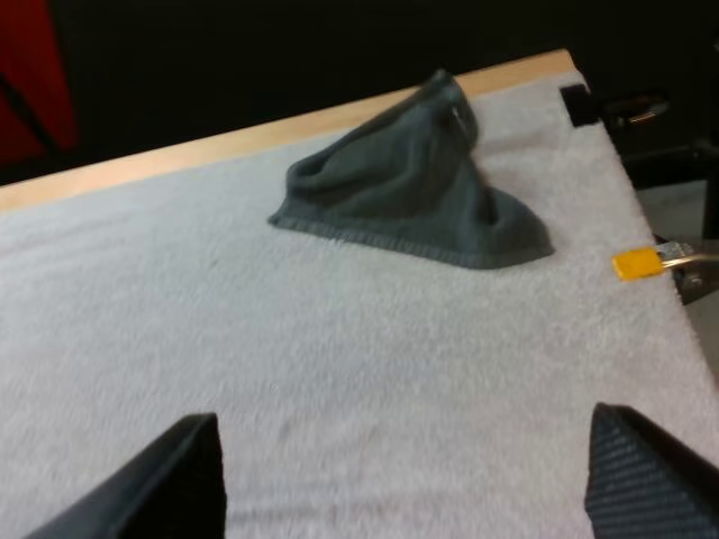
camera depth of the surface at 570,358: 20.1 inches
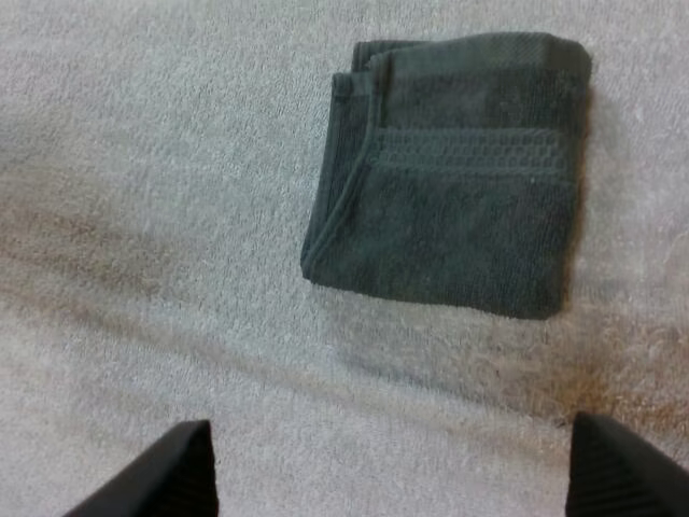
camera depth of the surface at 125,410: 17.2 inches
